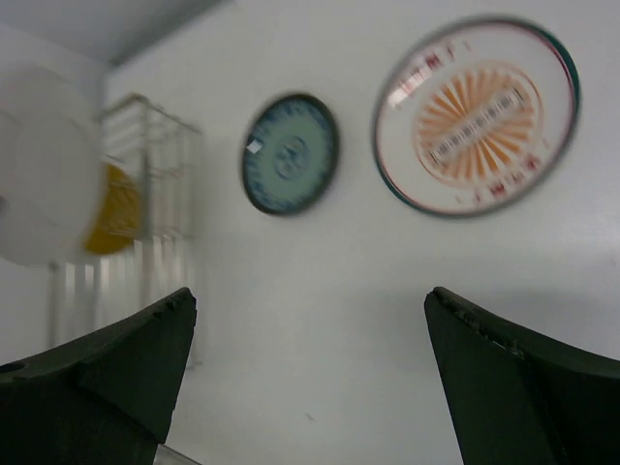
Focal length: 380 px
Starting at the middle of the photo, does the path to the orange-patterned plate located at <475, 114> head away from or towards the left border?
Answer: away from
Which way should a virtual pan shift the view, right or left, so that the orange-patterned plate located at <475, 114> drifts toward the edge?
Answer: left
